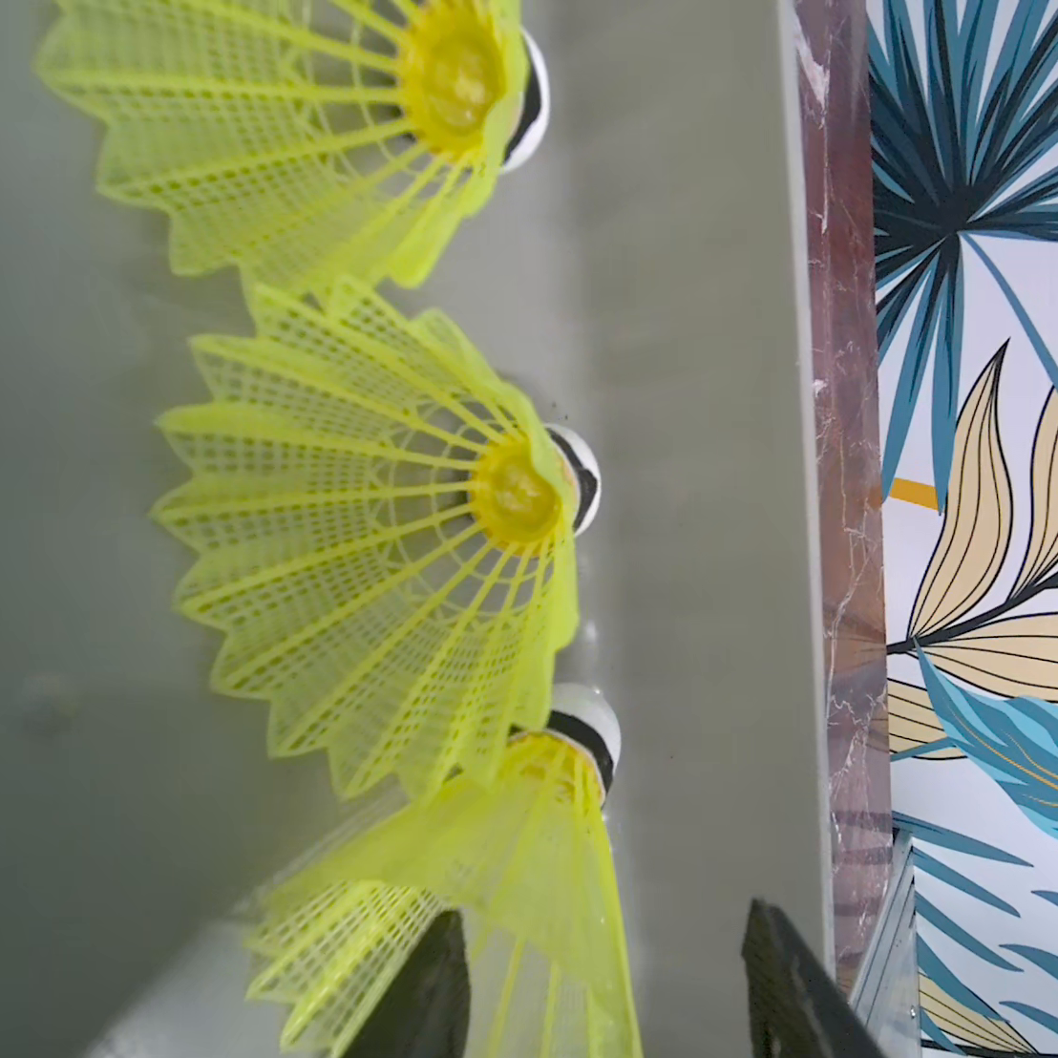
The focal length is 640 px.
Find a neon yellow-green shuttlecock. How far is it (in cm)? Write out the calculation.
Pixel: (306, 125)
Edges: (103, 146), (505, 146)
Size in pixels = 505 - 103 = 402 px
Physical size: about 5.8 cm
Depth = focal length * physical size / size in pixels = 640 * 5.8 / 402 = 9.2 cm
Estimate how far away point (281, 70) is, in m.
0.099
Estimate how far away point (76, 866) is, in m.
0.086
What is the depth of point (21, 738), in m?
0.081
